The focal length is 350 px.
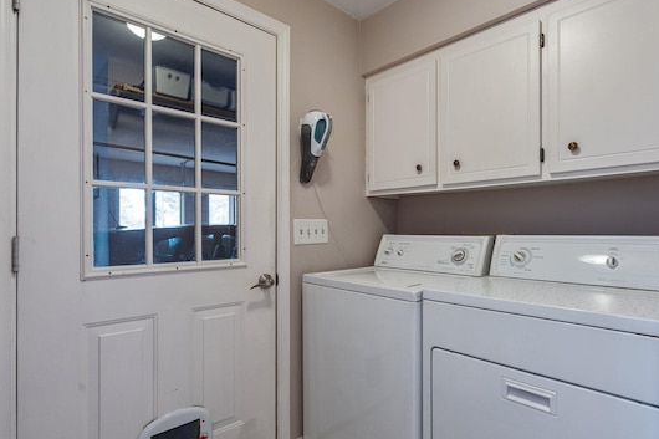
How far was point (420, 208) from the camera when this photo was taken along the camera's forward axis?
2.17m

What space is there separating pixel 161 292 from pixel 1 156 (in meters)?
0.65

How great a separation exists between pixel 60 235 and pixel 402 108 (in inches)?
62.8

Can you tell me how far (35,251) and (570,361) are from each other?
164 cm

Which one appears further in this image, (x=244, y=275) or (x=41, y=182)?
(x=244, y=275)

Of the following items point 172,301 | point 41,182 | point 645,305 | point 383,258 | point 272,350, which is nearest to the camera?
point 645,305

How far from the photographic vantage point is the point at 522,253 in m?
1.51

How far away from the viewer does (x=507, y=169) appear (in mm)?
1507

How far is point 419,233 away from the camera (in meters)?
2.17

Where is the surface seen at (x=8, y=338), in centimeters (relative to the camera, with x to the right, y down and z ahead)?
(-98, 37, 116)

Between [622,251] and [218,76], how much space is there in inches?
70.1

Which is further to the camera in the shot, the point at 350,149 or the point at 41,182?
the point at 350,149

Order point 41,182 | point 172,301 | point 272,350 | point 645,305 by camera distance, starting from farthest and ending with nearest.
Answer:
point 272,350 > point 172,301 > point 41,182 > point 645,305

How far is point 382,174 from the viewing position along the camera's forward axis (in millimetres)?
2021

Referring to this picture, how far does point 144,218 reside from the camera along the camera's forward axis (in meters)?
1.41

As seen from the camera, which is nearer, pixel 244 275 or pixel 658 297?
pixel 658 297

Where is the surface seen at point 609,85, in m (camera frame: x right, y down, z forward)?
(1.02, -0.49, 1.23)

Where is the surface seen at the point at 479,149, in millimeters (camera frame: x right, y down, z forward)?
(694, -320, 1599)

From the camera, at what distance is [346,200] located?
203 centimetres

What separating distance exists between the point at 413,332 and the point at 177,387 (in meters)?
0.98

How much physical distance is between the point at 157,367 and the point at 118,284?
0.36 meters

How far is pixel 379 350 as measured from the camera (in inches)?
54.7

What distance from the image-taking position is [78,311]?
1277mm
